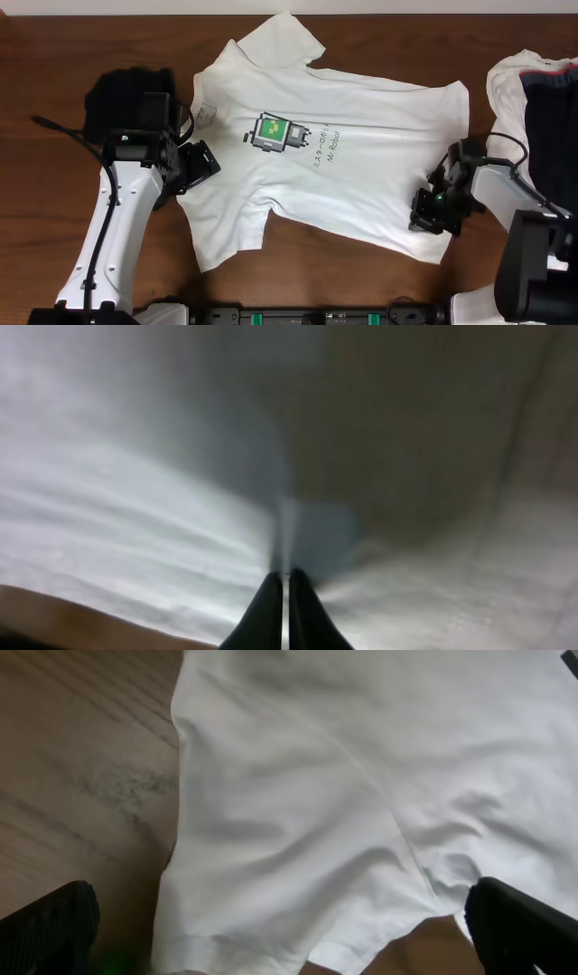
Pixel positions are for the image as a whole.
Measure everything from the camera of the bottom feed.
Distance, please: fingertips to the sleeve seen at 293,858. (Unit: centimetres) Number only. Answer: 14.9
